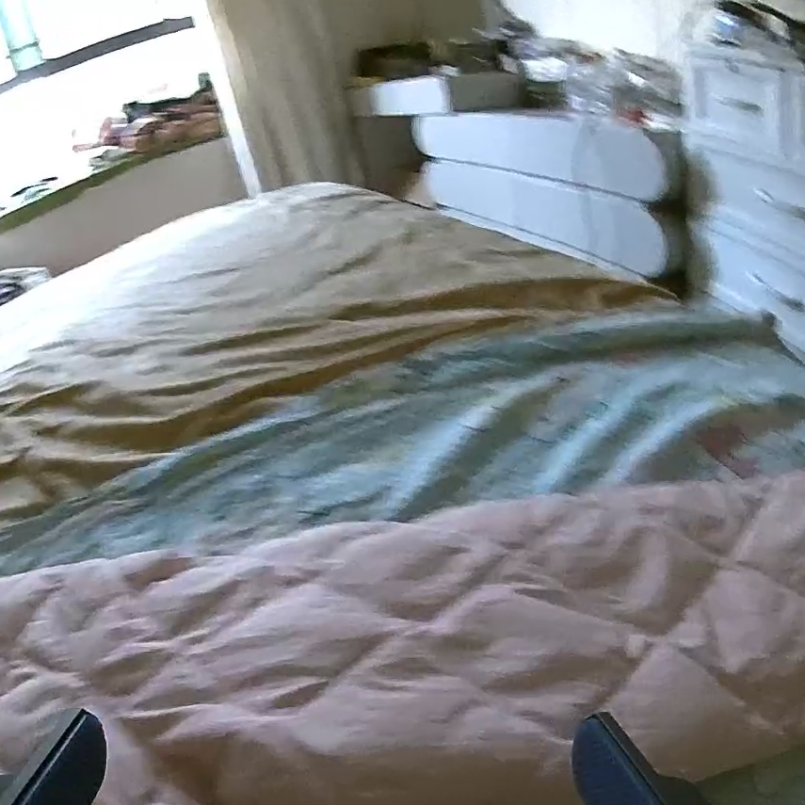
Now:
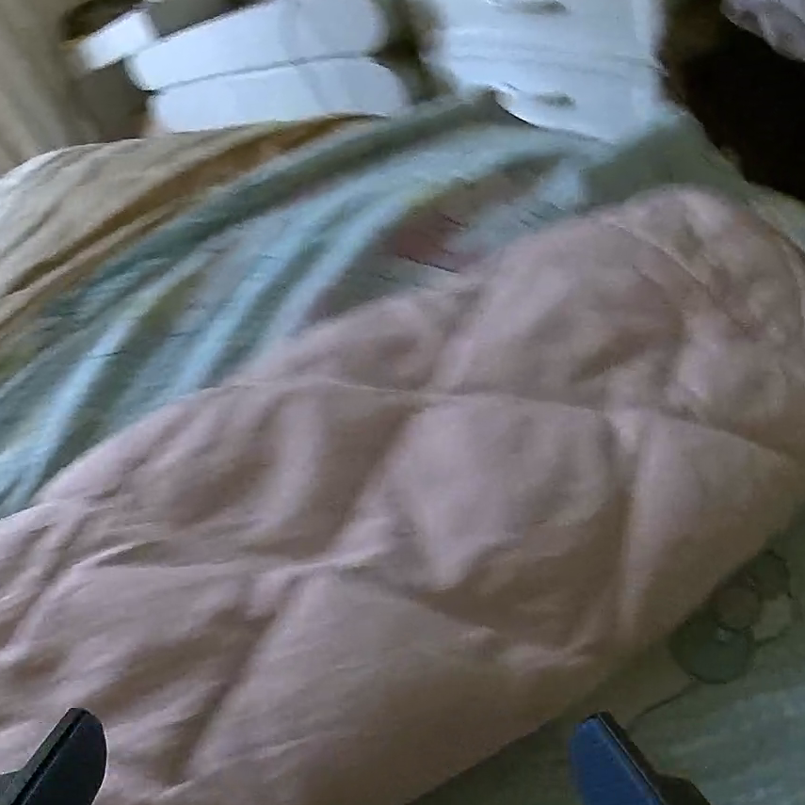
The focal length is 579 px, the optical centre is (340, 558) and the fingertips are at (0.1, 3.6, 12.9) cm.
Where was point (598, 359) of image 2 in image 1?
out of view
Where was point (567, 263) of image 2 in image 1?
out of view
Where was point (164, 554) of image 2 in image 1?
[564, 600]
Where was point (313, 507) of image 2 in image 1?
[661, 606]
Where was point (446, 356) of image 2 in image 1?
[739, 540]
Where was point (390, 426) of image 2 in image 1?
[705, 573]
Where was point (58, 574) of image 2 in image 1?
[475, 586]
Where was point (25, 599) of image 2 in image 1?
[448, 593]
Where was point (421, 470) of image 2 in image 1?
[721, 604]
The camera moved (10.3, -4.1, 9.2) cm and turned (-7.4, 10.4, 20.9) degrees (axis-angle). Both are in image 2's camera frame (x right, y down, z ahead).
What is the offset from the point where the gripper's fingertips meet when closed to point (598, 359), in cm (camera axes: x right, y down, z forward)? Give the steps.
Same point in image 1: out of view, so can't triangulate
Depth ≈ 15.7 cm
Right of the camera ≈ 7.9 cm
Down from the camera ≈ -6.1 cm
From the fingertips = (right, down, depth) - fingertips = (7.9, -6.1, 15.7) - (0.1, 3.6, 12.9) = (7.8, -9.7, 2.8) cm
Between the fingers? no
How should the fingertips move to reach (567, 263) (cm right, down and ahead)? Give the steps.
Same point in image 1: out of view, so can't triangulate
Depth ≈ 18.1 cm
Right of the camera ≈ 8.3 cm
Down from the camera ≈ -10.8 cm
From the fingertips = (right, down, depth) - fingertips = (8.3, -10.8, 18.1) - (0.1, 3.6, 12.9) = (8.2, -14.4, 5.2) cm
Between the fingers? no
